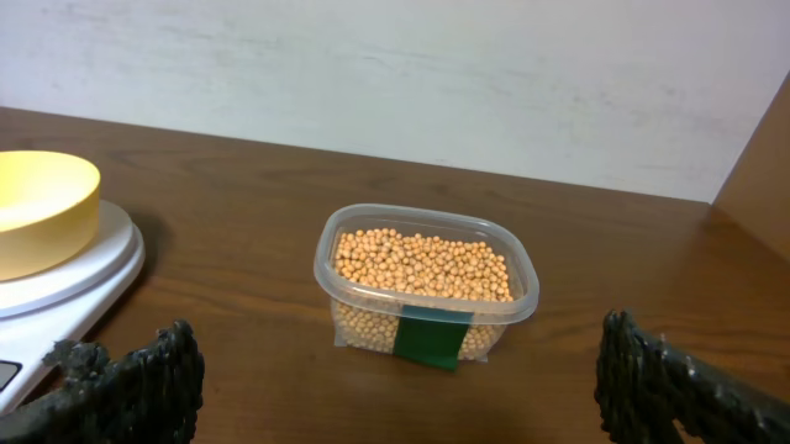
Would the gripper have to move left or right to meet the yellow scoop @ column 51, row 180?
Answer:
Left
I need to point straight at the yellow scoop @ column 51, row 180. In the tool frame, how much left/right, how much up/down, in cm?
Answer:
Left: 27.0 centimetres, then down: 3.1 centimetres
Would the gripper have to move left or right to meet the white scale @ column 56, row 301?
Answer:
Left
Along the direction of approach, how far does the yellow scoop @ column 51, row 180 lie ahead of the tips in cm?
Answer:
22.4 centimetres
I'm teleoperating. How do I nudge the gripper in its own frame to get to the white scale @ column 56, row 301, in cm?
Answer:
Left: 22.5 centimetres, then down: 8.9 centimetres, then forward: 14.5 centimetres
